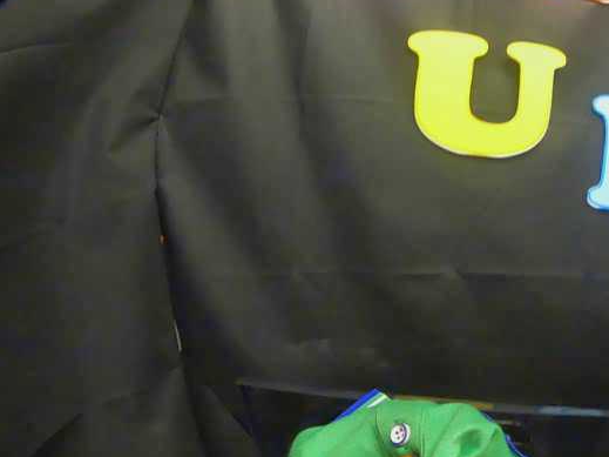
The estimated depth of point (411, 20) from the camera is 674 mm.
Along the camera's viewing axis, point (345, 370) is 787 mm out.
From the viewpoint of this photo, point (480, 141) is 705 mm away.
The estimated distance from point (547, 232) to point (345, 370) is 560 mm.
The depth at point (349, 330) is 777 mm.
